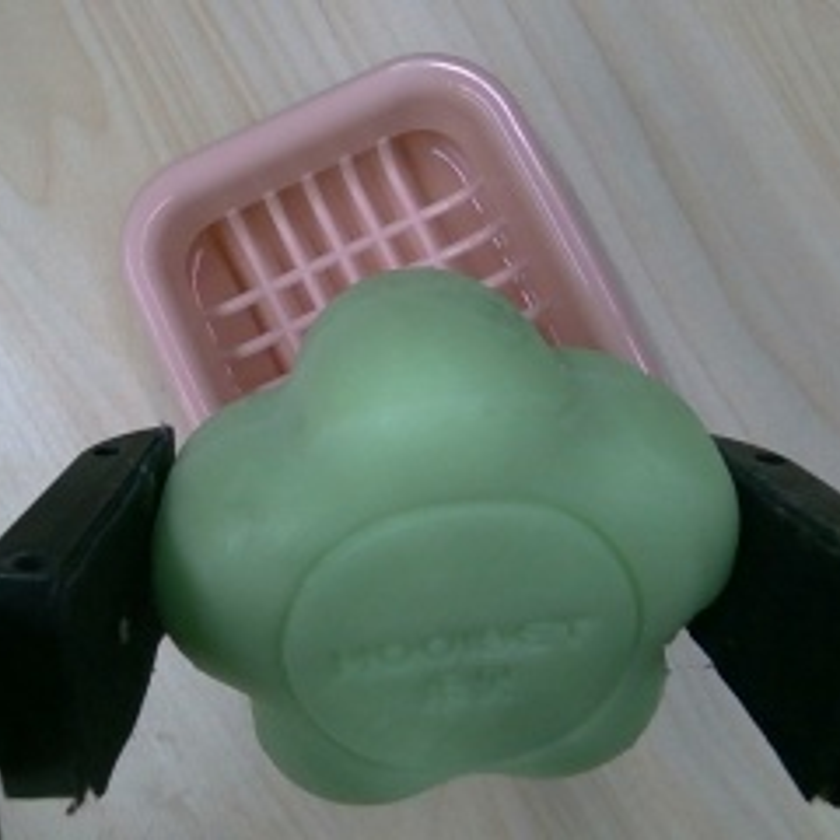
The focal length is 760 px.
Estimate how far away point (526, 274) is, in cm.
15.7
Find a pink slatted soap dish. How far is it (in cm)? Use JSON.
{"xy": [379, 218], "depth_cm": 16.2}
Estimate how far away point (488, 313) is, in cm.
7.3
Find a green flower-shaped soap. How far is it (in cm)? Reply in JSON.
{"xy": [442, 565], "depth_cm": 6.8}
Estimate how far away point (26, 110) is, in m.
0.18
